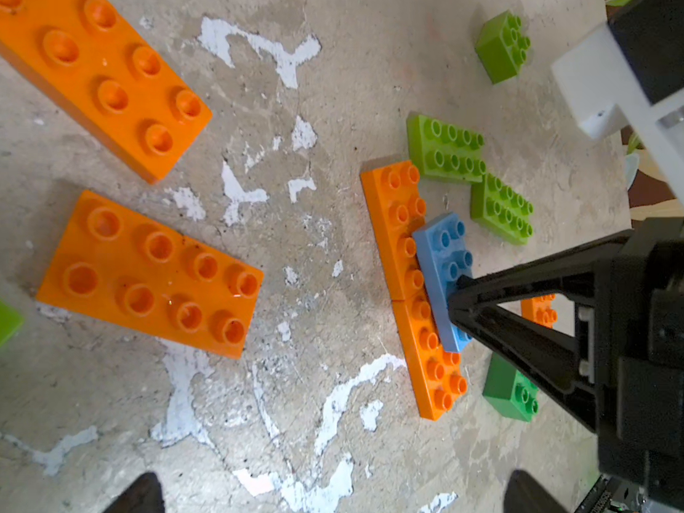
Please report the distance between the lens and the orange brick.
5.1 in
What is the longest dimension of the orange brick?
2.4 in
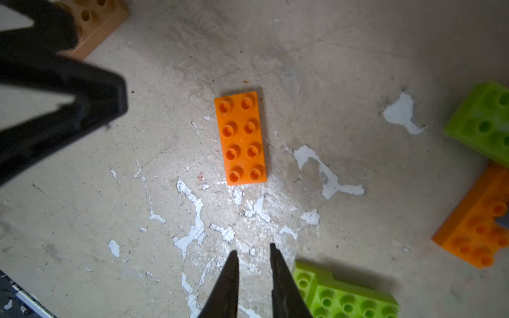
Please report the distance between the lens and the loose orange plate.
5.3 in
